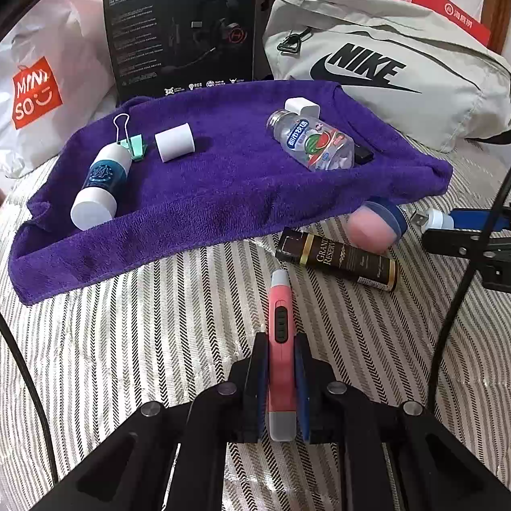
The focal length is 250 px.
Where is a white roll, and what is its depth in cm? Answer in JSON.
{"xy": [175, 142], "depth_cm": 17.2}
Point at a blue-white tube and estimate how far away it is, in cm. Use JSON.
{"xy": [100, 183], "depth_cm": 13.1}
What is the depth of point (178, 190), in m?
0.171
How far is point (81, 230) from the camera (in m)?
0.139
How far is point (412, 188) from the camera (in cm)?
16.1
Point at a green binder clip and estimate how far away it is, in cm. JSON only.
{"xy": [133, 139], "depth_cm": 18.0}
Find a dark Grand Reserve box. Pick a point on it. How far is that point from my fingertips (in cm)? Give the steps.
Where the fingertips would meet: pixel (279, 342), depth ≈ 13.1 cm
Dark Grand Reserve box: pixel (338, 258), depth ≈ 14.3 cm
Ahead = object depth − fingertip depth = 14.3 − 13.1 = 1.2 cm
Right of the fingertips ≈ 3.5 cm
Down from the fingertips ≈ -4.6 cm
Distance = √(ahead² + right² + down²) = √(1.2² + 3.5² + (-4.6)²) = 5.9 cm
